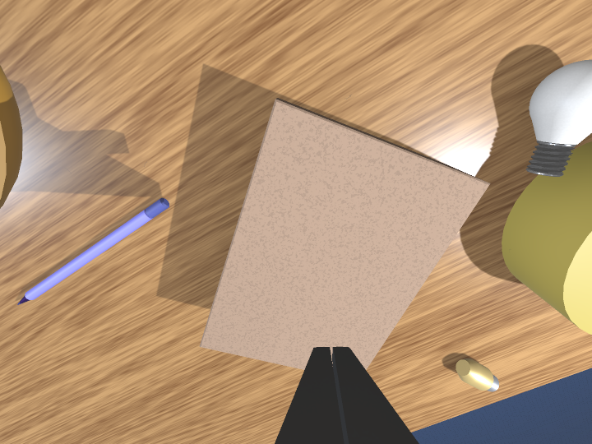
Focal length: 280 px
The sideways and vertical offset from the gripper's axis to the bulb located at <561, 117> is 11.5 centimetres right and 7.1 centimetres up.
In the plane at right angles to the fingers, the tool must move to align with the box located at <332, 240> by 0.6 centimetres right and 1.3 centimetres up.
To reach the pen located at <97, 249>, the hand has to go left.
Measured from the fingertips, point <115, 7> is 18.1 centimetres away.
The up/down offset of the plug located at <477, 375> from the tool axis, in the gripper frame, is 12.6 centimetres down.
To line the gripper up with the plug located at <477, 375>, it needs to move 13.4 centimetres right.
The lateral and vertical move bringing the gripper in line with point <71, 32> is 12.3 centimetres left and 10.9 centimetres up.
